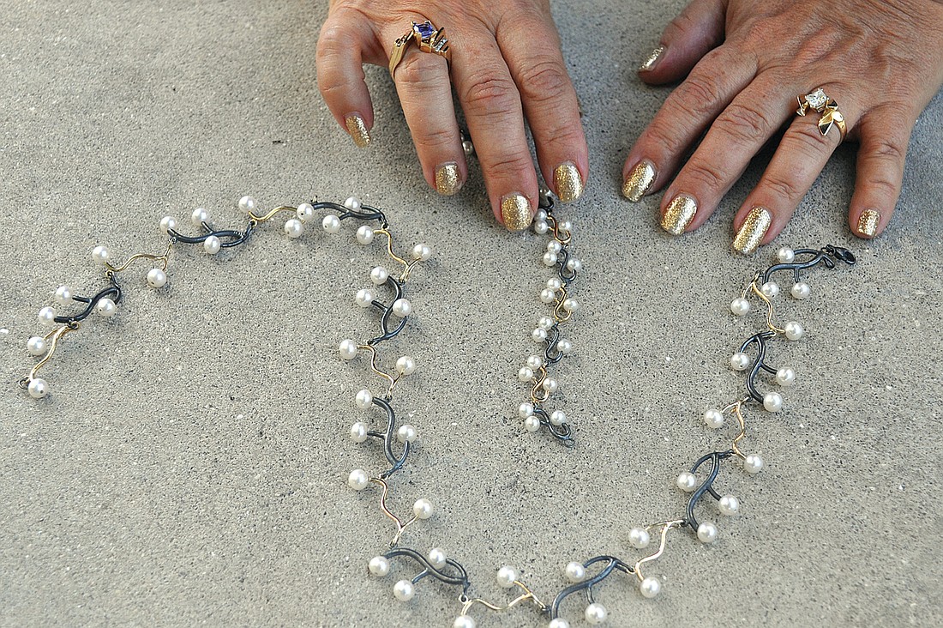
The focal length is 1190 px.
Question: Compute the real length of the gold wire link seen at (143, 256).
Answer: 2.6 centimetres

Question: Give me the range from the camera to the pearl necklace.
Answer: 44.1 centimetres

